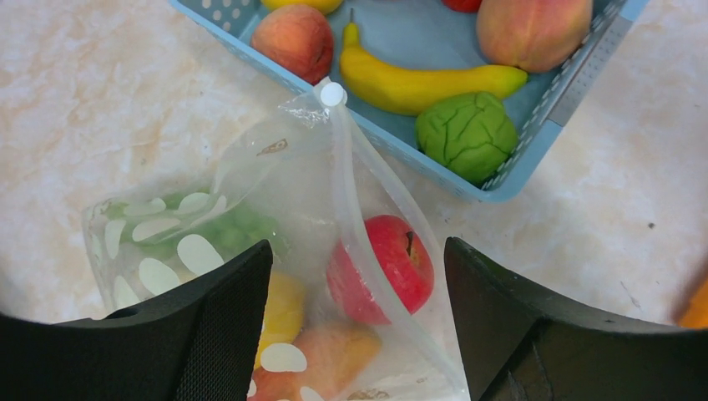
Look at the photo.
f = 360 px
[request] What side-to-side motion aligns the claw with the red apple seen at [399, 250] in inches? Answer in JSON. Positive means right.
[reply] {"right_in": 1.0}
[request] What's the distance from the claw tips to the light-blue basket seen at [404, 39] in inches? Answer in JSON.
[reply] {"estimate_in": 9.6}
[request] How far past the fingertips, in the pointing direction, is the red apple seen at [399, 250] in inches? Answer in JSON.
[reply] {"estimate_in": 1.7}
